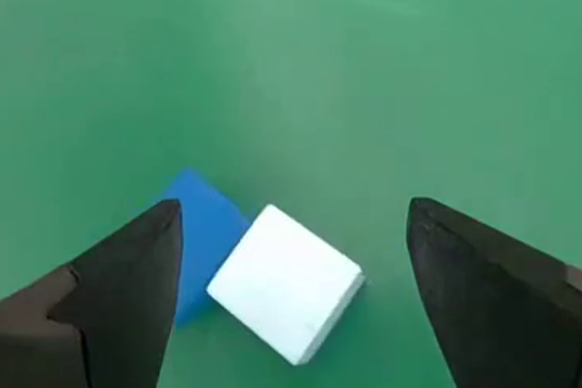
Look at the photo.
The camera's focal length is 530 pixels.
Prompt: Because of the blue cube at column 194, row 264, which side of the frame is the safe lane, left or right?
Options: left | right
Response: right

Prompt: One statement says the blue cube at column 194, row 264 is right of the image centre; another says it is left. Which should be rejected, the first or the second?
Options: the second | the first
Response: the first

